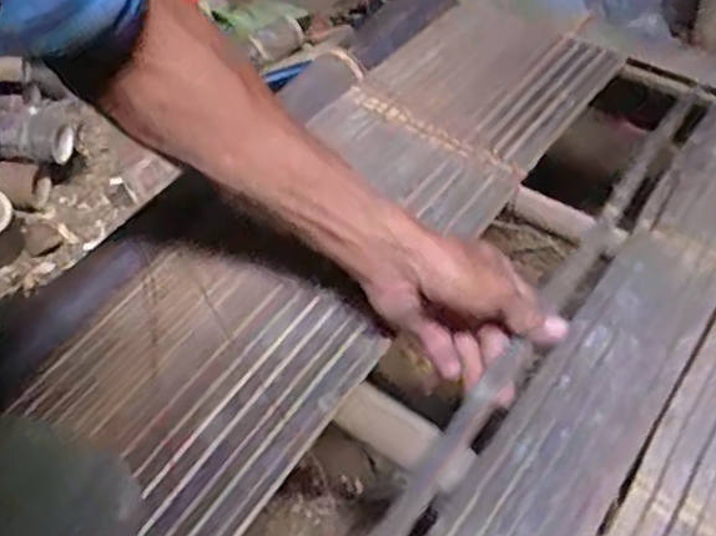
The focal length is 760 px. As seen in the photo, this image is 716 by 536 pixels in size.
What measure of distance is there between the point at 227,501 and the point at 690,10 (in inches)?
41.54

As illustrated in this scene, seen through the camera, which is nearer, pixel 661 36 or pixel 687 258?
pixel 687 258

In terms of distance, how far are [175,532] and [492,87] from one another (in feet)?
1.942

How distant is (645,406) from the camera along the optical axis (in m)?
0.476

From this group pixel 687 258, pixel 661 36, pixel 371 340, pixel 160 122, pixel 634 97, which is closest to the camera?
pixel 160 122

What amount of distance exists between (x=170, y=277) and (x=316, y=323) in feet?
0.387

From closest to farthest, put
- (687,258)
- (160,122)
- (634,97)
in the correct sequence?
1. (160,122)
2. (687,258)
3. (634,97)

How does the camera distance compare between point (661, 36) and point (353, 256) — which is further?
point (661, 36)

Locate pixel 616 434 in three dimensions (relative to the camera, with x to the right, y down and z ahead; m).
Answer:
(0.156, 0.101, 0.471)

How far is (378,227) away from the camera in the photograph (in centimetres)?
44.6

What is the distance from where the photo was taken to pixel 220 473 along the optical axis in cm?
46.2

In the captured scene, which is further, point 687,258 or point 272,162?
point 687,258

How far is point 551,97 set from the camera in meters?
0.780

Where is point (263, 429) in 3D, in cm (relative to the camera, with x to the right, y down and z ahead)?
(-6.0, 10.3, 48.0)

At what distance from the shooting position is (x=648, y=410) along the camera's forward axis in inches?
18.72

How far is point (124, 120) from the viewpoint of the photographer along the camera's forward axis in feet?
1.369

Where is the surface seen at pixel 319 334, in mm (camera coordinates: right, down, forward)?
(-26, 45, 511)

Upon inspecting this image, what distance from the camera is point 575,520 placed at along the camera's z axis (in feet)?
1.445

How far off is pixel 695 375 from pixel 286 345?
0.260 m

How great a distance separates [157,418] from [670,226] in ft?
1.323

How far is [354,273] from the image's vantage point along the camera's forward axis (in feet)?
1.541

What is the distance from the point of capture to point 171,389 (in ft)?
1.622

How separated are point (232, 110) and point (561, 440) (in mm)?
277
